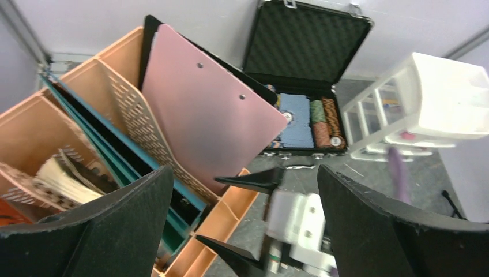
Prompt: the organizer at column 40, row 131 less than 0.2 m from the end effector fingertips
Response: no

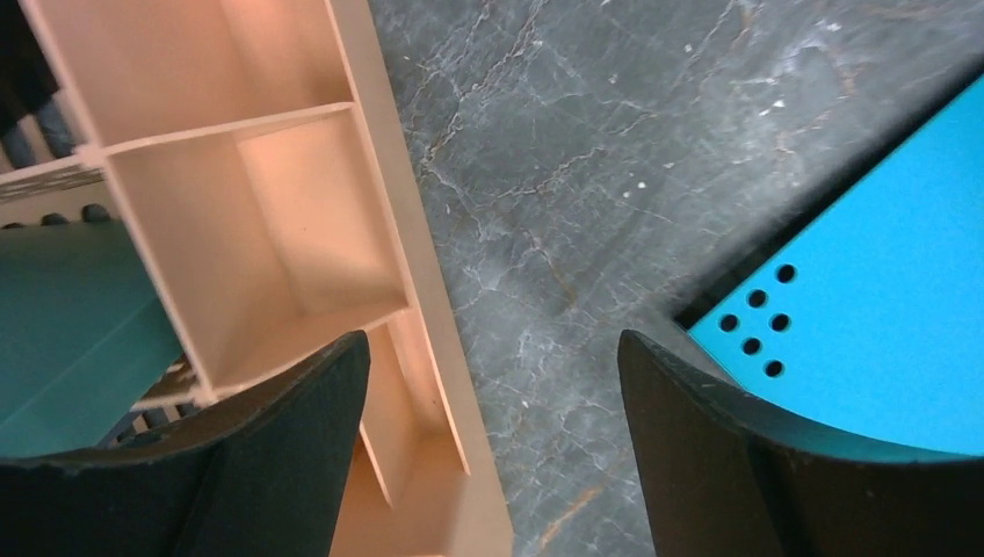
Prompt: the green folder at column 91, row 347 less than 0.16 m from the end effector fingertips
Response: yes

